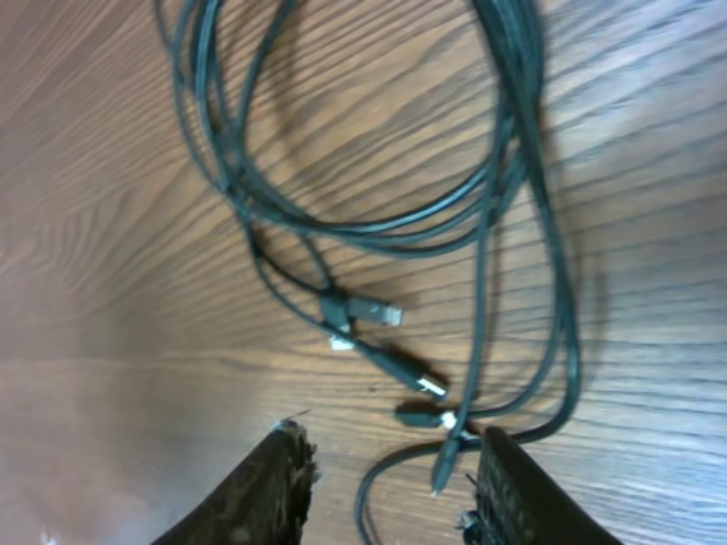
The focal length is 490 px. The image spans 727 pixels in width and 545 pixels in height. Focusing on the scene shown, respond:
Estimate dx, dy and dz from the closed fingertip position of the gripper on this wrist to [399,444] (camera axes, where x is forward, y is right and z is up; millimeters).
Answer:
(169, 13, -58)

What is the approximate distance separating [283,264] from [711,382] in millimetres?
201

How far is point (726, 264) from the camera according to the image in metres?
0.146

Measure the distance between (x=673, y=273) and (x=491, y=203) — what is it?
6.7 centimetres

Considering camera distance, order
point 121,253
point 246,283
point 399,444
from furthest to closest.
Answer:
point 121,253, point 246,283, point 399,444

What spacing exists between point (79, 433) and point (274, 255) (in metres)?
0.446

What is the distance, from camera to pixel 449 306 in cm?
21.5

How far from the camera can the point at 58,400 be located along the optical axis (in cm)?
58.1

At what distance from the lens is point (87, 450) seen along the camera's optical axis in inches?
22.75

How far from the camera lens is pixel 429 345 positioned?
0.229 meters

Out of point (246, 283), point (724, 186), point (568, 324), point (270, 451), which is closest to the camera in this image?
point (270, 451)

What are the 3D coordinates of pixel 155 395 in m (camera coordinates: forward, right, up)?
(0.422, -0.172, -0.103)

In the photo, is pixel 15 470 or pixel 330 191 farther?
pixel 15 470

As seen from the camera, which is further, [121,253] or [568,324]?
[121,253]

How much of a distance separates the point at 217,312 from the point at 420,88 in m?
0.204

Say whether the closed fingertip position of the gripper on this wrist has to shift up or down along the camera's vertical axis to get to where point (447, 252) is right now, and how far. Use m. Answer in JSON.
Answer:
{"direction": "up", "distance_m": 0.043}

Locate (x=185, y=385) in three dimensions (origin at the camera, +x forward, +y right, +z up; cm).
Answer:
(38.4, -13.4, -8.6)

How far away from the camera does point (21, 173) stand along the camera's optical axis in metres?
0.432

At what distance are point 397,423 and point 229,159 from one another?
0.539 ft

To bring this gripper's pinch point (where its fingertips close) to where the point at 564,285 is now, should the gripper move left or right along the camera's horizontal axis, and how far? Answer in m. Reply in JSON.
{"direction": "right", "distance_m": 0.068}

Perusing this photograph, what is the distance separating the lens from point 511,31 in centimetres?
16.0

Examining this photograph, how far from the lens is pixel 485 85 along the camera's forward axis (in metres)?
0.174

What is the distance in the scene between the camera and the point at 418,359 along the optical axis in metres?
0.235

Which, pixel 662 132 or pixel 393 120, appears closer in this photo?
pixel 662 132

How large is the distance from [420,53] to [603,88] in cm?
6.9

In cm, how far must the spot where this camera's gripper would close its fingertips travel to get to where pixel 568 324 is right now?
11.3

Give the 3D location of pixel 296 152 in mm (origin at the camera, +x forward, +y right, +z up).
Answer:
(239, -32, 58)
